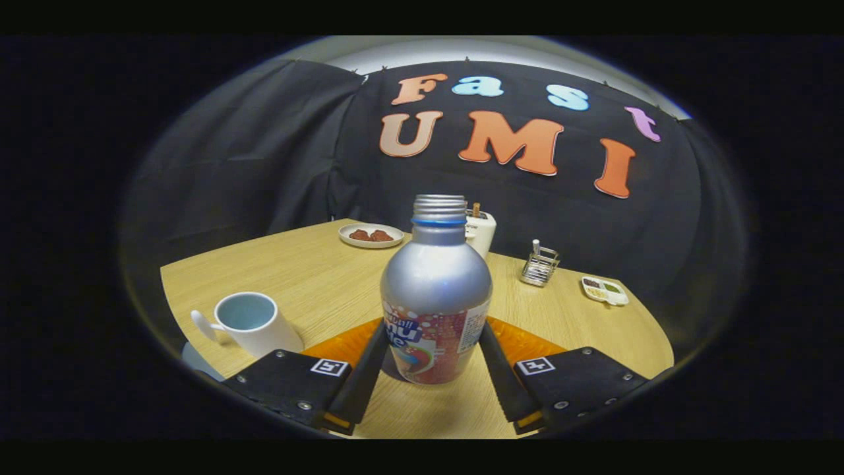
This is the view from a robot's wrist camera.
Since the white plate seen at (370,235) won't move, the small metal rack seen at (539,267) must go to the left in the image to meet it.
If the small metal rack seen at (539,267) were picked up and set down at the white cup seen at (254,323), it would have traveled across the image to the left.
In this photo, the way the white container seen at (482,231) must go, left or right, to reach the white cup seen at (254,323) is left.
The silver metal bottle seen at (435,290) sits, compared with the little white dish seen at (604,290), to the left in the photo.
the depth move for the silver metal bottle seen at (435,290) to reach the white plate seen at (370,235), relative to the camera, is farther
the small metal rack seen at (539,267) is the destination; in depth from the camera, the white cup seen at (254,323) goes farther
